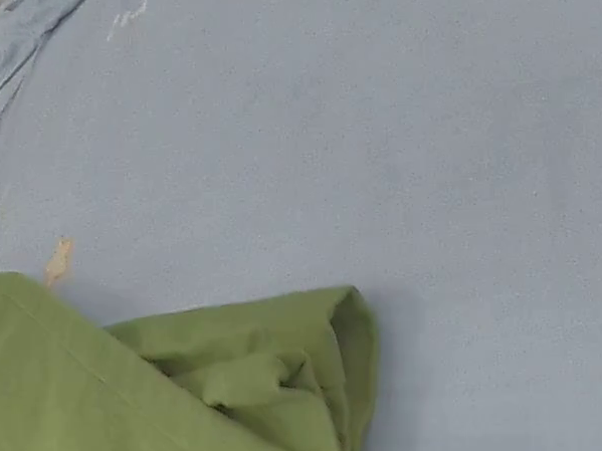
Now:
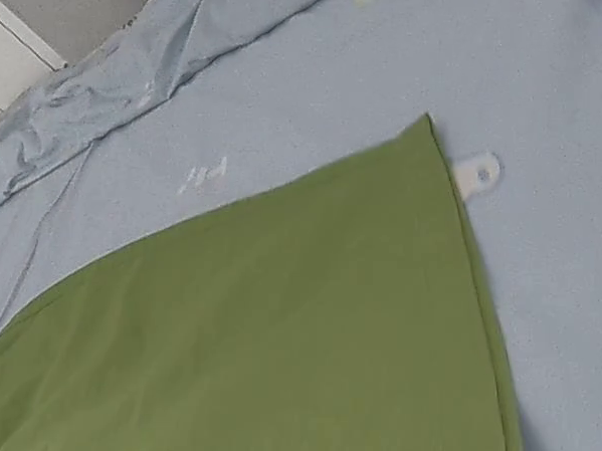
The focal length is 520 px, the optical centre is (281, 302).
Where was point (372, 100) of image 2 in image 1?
out of view
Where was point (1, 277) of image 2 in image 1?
out of view
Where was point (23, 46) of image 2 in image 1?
out of view
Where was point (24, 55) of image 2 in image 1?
out of view
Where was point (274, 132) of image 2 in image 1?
out of view
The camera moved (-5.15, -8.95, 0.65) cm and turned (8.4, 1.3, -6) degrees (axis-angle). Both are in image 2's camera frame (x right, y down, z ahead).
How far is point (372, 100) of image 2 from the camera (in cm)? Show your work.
Match in image 1: out of view, so can't triangulate
Depth ≈ 33.2 cm
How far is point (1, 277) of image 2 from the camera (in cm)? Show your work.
Match in image 1: out of view, so can't triangulate
Depth ≈ 64.9 cm
